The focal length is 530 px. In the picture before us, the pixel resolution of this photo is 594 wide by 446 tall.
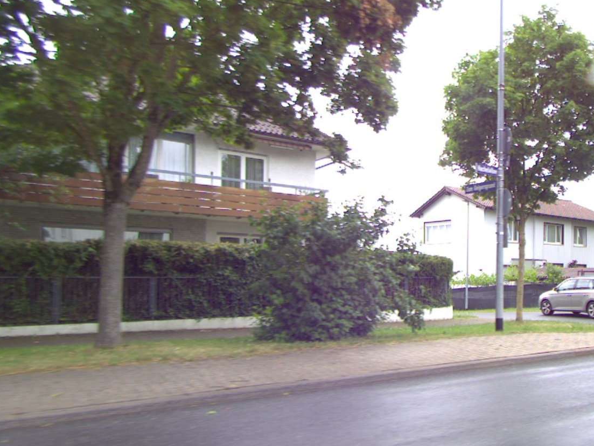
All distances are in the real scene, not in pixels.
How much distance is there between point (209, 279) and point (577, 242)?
116ft

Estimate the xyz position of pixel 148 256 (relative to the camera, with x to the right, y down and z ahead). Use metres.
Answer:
(-3.45, 0.80, 13.26)

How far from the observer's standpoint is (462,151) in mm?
14193

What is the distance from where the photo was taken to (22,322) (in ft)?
38.7

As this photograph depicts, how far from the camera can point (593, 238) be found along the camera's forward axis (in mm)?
40489

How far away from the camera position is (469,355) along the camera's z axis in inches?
282

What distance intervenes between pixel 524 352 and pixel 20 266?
1020 centimetres

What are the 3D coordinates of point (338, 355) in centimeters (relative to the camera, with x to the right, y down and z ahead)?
(57, 173, 713)

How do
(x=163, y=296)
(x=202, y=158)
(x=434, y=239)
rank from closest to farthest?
1. (x=163, y=296)
2. (x=202, y=158)
3. (x=434, y=239)

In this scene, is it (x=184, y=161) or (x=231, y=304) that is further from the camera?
(x=184, y=161)

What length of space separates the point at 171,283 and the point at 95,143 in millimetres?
4357

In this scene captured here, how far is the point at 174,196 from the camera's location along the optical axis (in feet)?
54.8

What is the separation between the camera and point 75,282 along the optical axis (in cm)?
1263

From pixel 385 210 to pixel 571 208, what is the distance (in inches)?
1402

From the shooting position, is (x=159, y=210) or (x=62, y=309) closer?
(x=62, y=309)

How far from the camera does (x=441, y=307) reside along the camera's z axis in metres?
17.7

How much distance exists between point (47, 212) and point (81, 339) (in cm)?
780

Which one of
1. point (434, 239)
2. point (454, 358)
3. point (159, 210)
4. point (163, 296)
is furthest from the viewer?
point (434, 239)

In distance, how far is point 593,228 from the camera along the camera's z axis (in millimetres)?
40533

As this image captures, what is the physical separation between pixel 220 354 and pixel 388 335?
3.10m

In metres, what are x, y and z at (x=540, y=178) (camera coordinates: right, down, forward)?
(6.20, -1.11, 12.89)

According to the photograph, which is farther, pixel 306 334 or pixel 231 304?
pixel 231 304

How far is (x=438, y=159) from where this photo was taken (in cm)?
1435
